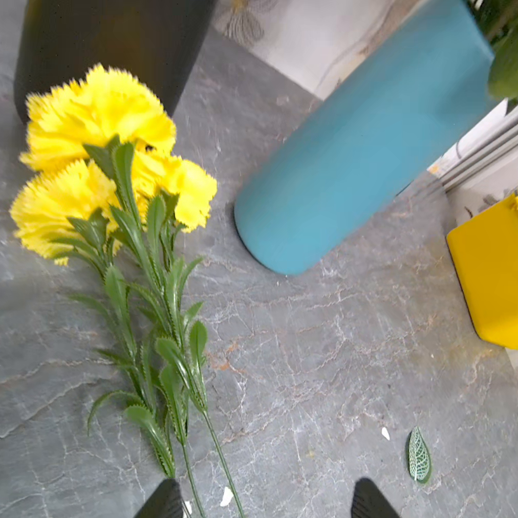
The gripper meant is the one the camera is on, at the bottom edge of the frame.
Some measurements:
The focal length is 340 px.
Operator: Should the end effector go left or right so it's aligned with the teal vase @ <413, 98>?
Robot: right
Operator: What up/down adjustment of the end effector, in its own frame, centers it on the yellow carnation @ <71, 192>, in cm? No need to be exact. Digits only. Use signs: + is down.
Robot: -5
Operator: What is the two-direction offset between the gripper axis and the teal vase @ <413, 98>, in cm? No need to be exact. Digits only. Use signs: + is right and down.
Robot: 9, -10
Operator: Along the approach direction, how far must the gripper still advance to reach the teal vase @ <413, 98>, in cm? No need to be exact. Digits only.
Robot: 17
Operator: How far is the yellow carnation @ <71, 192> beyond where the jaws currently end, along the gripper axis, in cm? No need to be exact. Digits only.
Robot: 13
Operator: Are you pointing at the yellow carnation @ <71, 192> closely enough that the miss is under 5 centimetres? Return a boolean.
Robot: False
